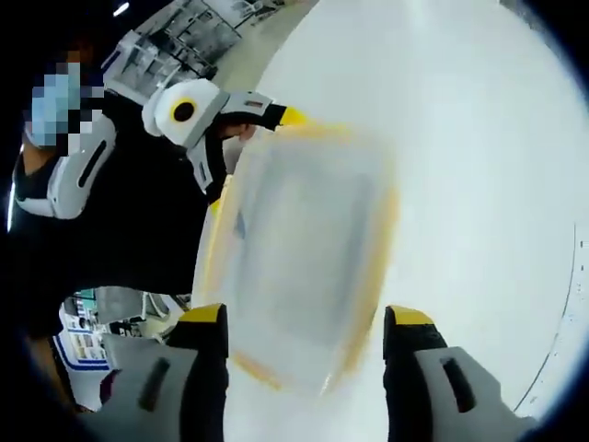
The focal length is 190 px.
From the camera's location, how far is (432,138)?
0.171 metres

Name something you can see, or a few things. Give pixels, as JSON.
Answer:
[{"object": "blue-and-white panel", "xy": [81, 339]}]

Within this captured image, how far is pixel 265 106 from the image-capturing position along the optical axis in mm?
174

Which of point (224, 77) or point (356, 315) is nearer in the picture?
point (356, 315)

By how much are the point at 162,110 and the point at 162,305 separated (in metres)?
1.394

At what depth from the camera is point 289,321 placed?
0.205m

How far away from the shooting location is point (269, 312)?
0.716 feet

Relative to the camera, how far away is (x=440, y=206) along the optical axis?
0.159 meters

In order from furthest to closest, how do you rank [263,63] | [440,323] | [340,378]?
[263,63]
[340,378]
[440,323]

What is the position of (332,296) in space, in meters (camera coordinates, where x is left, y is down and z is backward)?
(-0.029, 0.075, -0.191)

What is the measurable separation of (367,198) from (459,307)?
151mm

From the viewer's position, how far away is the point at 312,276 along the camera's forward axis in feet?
0.670

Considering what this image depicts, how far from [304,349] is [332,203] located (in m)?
0.170

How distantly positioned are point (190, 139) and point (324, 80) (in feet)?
0.752

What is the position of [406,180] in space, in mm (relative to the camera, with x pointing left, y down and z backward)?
(-106, -46, -179)

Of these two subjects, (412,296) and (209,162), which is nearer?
(412,296)

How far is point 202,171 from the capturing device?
204mm

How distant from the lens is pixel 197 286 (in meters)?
0.287
